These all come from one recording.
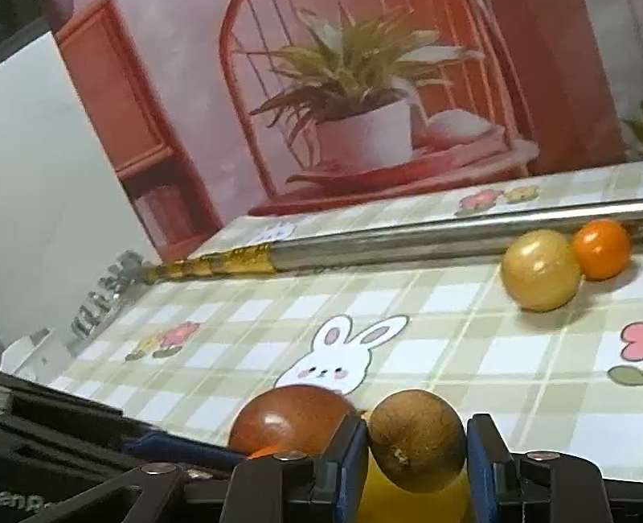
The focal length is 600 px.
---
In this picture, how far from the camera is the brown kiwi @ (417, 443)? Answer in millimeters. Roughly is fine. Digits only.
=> 128
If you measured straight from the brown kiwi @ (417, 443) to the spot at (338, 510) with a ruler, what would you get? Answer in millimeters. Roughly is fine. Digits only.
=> 37
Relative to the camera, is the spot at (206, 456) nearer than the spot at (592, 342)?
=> yes
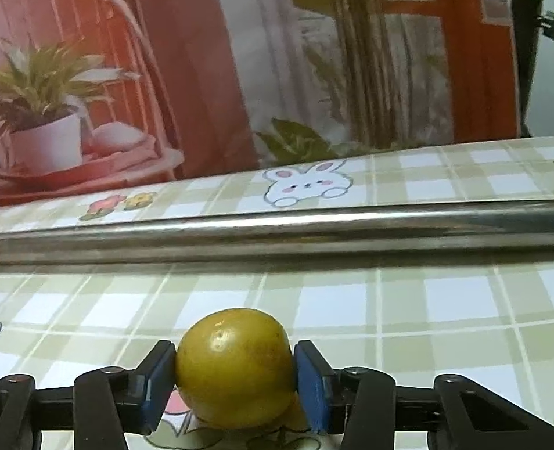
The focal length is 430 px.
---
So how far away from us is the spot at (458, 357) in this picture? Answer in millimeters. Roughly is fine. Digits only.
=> 165
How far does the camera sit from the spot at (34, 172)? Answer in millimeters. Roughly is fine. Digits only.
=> 644
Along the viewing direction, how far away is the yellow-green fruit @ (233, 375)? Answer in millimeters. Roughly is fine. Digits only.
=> 121
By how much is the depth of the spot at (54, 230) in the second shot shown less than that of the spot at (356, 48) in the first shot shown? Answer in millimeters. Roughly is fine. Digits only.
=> 436
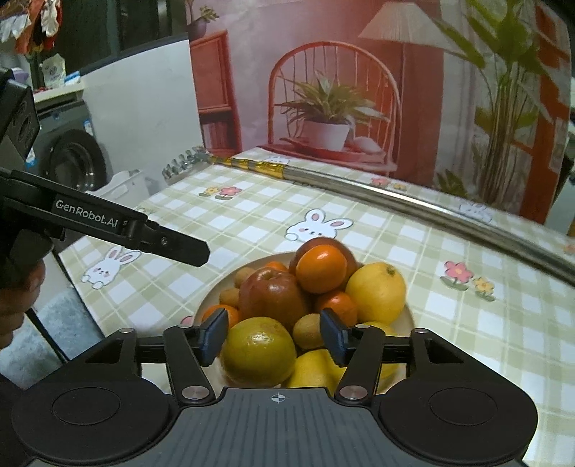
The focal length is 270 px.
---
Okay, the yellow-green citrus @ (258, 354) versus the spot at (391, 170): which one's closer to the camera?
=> yellow-green citrus @ (258, 354)
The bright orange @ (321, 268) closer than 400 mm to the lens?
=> yes
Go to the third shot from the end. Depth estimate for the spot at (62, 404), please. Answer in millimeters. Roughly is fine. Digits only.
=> 211
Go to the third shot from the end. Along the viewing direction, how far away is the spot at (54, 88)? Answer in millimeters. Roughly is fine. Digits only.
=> 1344
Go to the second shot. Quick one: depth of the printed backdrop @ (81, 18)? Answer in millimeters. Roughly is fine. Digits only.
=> 516
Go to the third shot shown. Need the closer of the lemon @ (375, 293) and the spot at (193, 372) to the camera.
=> spot at (193, 372)
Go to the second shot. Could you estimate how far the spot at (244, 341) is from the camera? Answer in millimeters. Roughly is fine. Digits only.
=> 125
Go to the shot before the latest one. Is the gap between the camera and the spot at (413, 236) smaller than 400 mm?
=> yes
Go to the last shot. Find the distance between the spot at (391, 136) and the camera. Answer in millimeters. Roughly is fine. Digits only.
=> 629
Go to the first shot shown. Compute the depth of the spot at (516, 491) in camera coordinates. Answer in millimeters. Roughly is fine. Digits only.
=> 95
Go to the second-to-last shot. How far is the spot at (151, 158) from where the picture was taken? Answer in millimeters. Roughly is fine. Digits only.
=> 625
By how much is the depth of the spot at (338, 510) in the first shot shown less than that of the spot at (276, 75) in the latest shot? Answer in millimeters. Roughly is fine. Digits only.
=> 585
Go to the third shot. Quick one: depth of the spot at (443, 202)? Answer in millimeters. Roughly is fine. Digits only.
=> 421
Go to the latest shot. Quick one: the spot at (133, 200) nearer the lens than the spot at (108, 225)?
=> no
